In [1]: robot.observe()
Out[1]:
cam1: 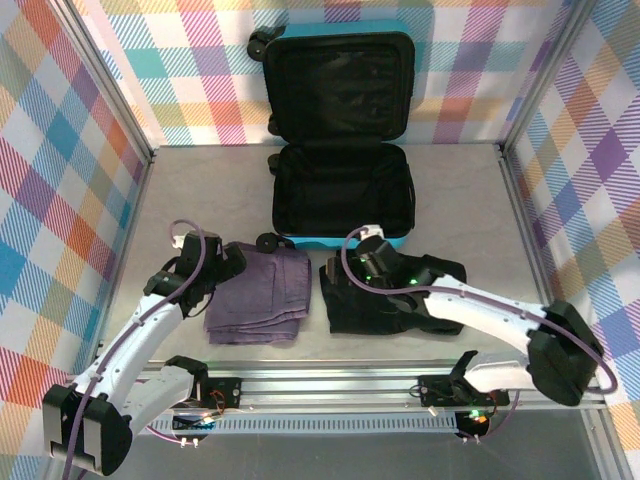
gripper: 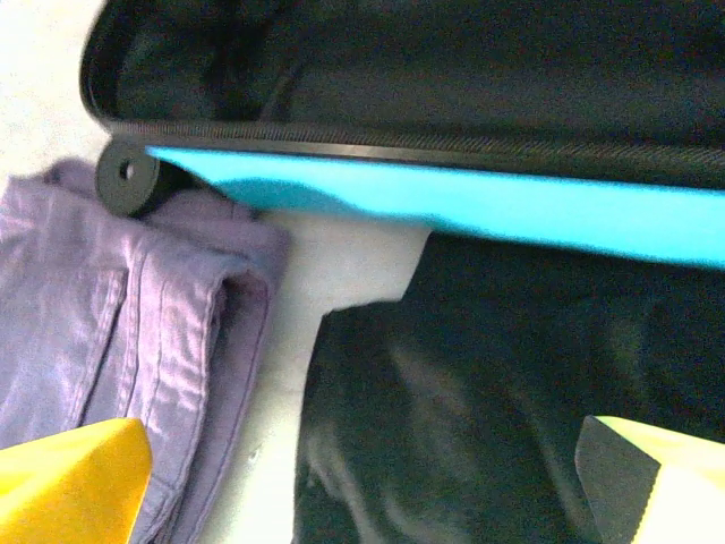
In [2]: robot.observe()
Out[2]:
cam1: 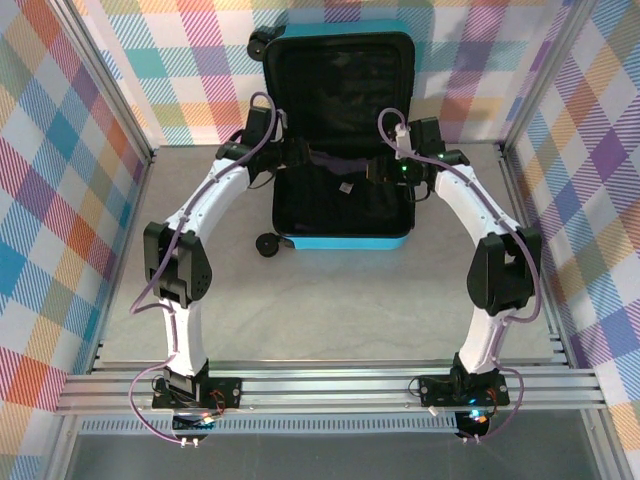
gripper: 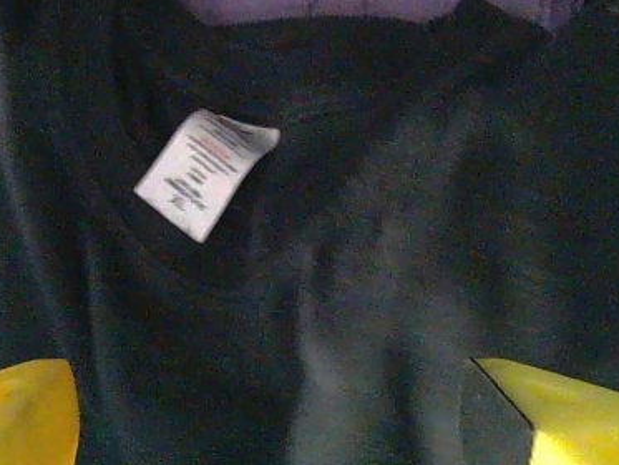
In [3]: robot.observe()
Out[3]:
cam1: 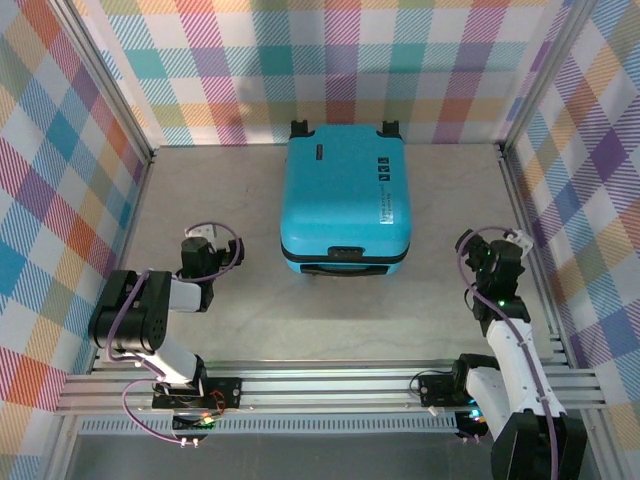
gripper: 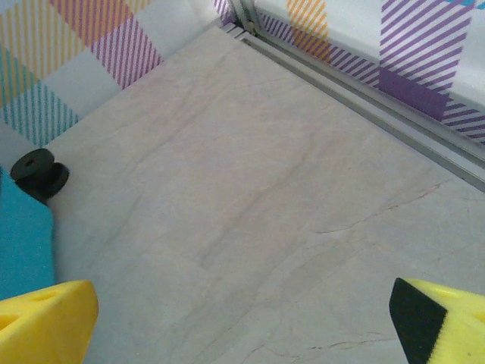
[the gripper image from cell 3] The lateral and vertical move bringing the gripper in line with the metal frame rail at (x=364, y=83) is 155 millimeters right and 20 millimeters up.
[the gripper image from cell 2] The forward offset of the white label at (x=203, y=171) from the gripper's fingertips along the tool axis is 128 millimeters.
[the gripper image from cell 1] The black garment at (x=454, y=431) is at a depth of 181 millimeters.
